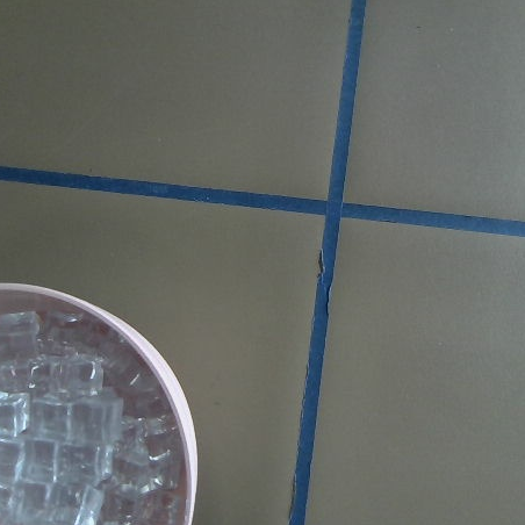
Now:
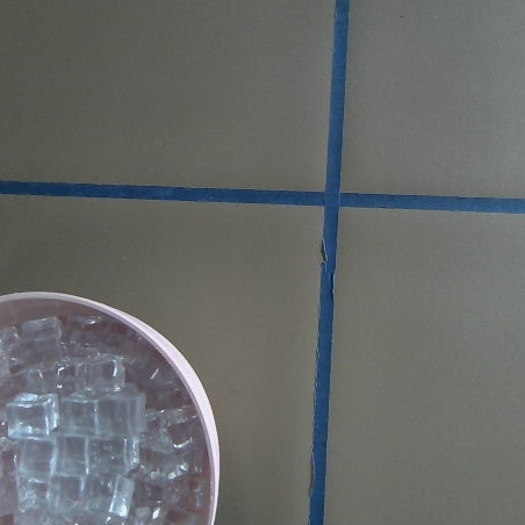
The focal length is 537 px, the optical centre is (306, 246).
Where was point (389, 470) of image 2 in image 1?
[375, 497]
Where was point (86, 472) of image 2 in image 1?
[53, 479]
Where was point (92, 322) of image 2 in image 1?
[72, 319]
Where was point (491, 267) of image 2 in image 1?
[494, 291]
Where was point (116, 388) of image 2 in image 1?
[93, 392]
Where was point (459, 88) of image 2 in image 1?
[472, 104]
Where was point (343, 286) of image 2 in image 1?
[339, 300]
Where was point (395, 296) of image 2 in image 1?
[393, 314]
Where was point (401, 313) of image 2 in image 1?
[398, 332]
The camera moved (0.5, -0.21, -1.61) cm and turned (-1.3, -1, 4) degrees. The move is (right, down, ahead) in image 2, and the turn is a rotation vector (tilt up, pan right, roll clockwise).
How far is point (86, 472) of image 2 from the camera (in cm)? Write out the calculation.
Match in image 1: (53, 479)
Lens distortion: small
Corrected for the turn = (53, 479) rotated by (1.3, 1, -4) degrees = (83, 479)
Parallax in y = 479 - 472 = 7 px, too small to triangulate
Estimated depth ≈ 32.8 cm
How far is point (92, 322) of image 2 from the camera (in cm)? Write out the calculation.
Match in image 1: (72, 319)
Lens distortion: small
Corrected for the turn = (72, 319) rotated by (1.3, 1, -4) degrees = (89, 322)
Parallax in x = 89 - 92 = -3 px, too small to triangulate
Estimated depth ≈ 34.2 cm
